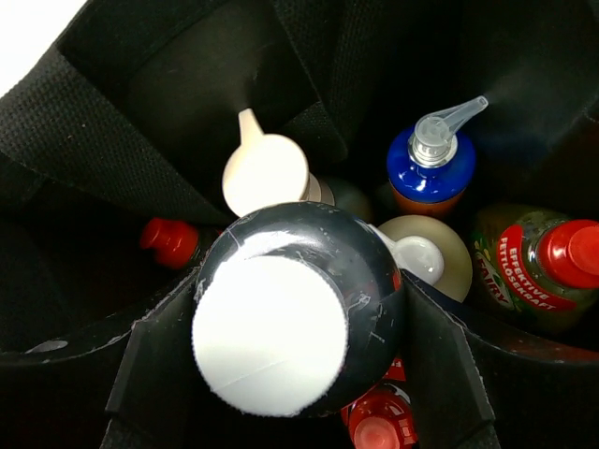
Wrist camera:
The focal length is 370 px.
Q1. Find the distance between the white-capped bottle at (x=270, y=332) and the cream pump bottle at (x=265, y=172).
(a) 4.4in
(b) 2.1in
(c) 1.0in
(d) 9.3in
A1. (a) 4.4in

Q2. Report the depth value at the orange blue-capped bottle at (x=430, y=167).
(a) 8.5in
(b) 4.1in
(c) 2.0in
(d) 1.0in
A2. (a) 8.5in

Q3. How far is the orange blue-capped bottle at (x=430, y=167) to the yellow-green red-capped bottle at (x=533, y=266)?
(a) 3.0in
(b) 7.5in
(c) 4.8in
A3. (a) 3.0in

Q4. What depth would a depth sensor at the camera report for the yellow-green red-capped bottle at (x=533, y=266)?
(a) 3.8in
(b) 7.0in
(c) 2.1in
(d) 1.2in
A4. (b) 7.0in

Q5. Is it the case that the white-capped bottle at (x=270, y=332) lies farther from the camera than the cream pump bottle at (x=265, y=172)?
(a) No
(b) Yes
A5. (a) No

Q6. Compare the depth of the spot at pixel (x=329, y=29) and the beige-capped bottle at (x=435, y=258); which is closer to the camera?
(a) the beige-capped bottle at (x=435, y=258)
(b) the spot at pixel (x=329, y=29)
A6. (b) the spot at pixel (x=329, y=29)

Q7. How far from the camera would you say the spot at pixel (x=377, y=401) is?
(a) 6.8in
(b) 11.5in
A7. (a) 6.8in

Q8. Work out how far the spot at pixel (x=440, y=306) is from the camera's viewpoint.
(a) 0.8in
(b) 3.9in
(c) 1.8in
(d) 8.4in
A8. (b) 3.9in

